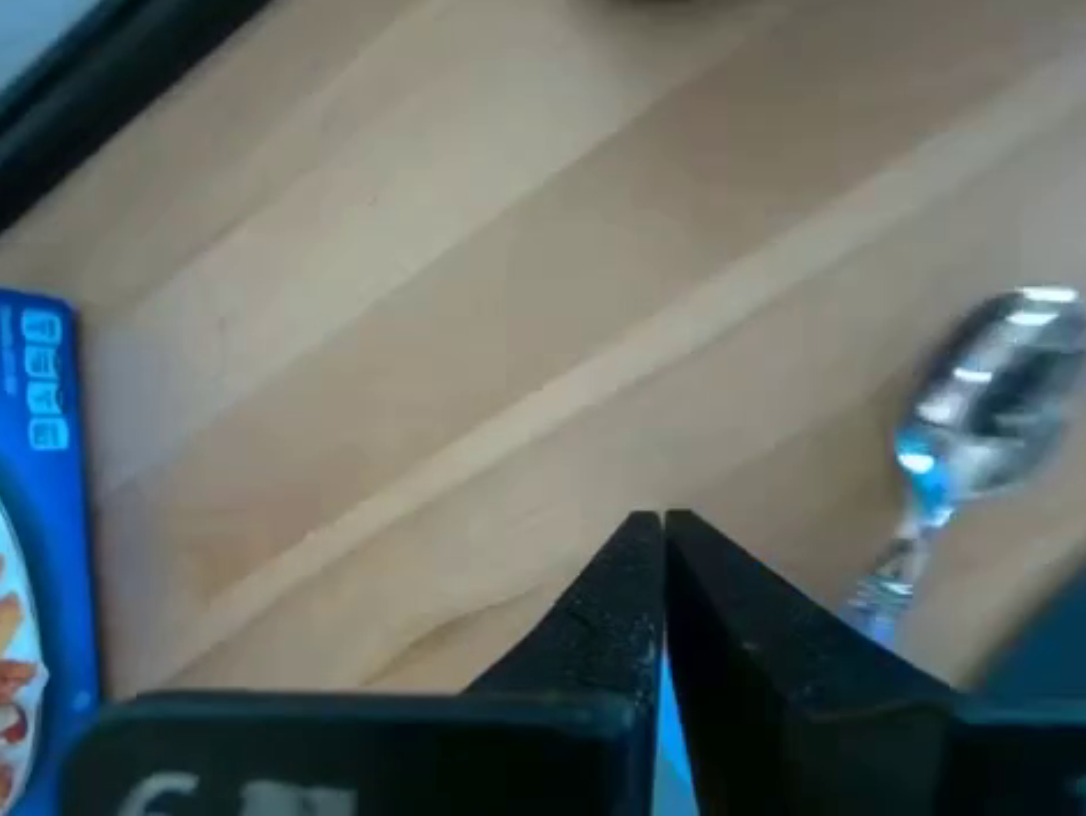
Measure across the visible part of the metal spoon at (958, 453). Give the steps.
Actual size ≈ 2.8 cm
Opposite edges: (904, 412), (1001, 486)
Size in pixels = √((1001 - 904)² + (486 - 412)²) = 122 px
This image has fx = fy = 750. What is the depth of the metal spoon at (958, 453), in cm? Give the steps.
Distance = focal length · actual size / size in pixels = 750 · 2.8 / 122 = 17.2 cm
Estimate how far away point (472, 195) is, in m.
0.208
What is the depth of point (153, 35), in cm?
22.1
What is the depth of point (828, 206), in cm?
18.5
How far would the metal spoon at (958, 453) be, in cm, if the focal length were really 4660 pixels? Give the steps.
Distance = focal length · actual size / size in pixels = 4660 · 2.8 / 122 = 107.0 cm
